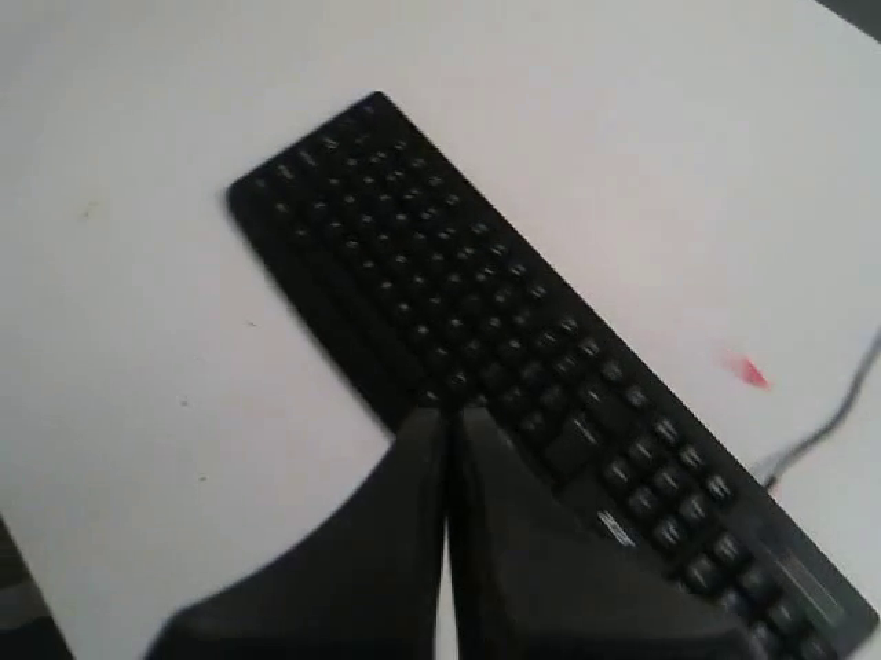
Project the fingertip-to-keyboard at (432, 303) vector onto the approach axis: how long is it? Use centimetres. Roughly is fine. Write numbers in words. twenty-nine centimetres
